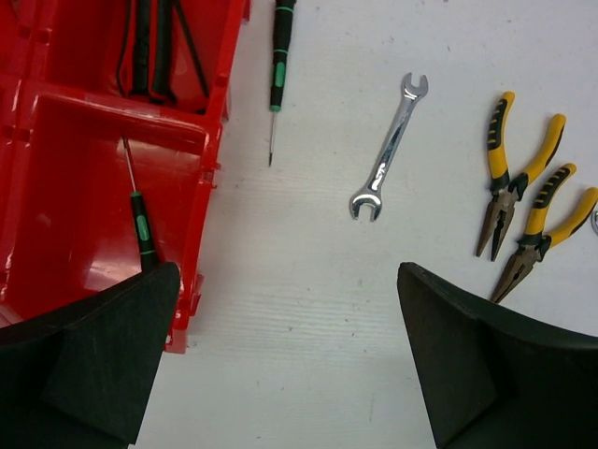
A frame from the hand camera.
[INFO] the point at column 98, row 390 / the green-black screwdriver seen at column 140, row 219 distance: 8.7 in.
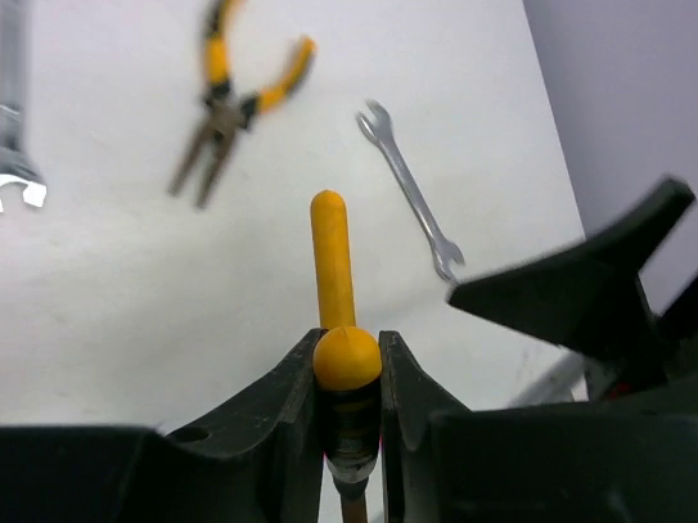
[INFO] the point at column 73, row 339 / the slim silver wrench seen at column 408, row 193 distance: 10.9 in.
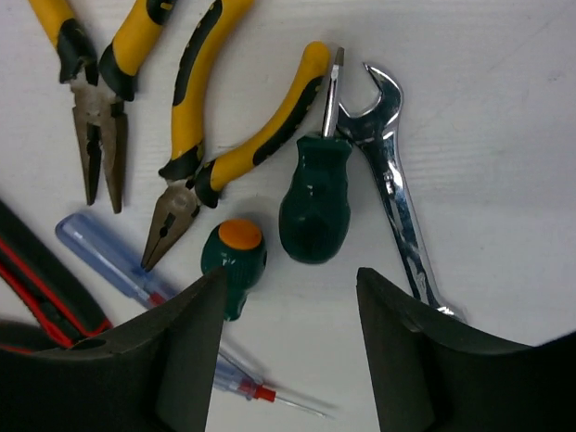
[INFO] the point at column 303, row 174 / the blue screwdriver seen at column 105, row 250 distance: 5.1 in.
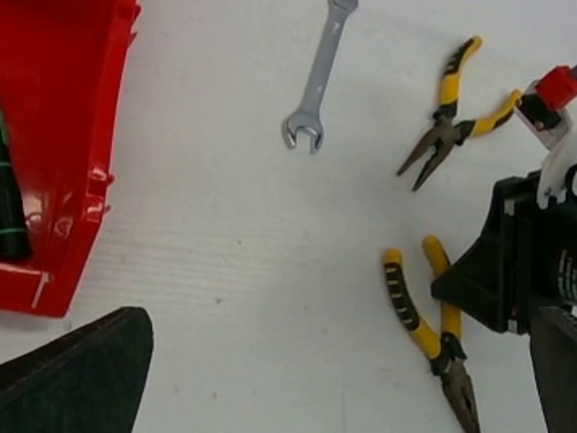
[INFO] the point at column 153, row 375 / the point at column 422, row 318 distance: 7.5 in.
